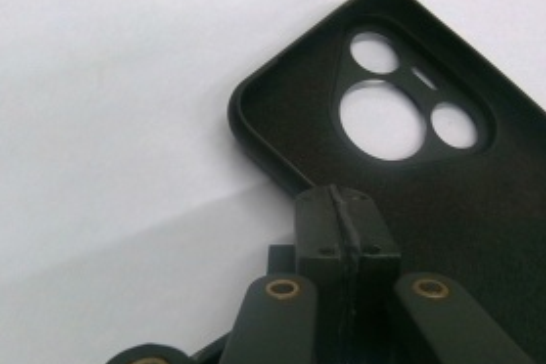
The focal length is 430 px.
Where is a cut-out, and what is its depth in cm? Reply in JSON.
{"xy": [384, 124], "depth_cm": 13.0}
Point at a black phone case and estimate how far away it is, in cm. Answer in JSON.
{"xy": [515, 216], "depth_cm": 12.6}
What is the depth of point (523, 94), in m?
0.14
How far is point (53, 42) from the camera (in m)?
0.12
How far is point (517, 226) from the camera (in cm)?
12.5
